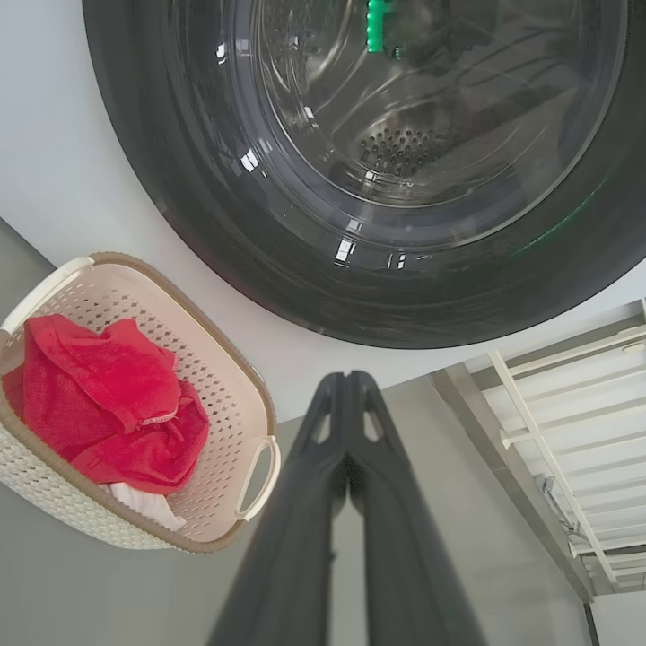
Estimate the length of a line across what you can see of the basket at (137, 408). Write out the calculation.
Physical span ≈ 23.0 cm
Opposite edges: (52, 515), (208, 320)
Span in pixels = √((208 − 52)² + (515 − 320)²) = 250 px
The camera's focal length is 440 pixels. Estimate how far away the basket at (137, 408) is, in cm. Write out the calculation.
Depth = focal length × physical span ÷ span in pixels = 440 × 23.0 ÷ 250 = 40.5 cm
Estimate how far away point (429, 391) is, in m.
1.476
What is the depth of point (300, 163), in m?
0.411
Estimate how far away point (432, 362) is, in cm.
50.1
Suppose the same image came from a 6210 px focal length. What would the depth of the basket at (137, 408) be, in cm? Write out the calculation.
Depth = focal length × physical span ÷ span in pixels = 6210 × 23.0 ÷ 250 = 571.3 cm
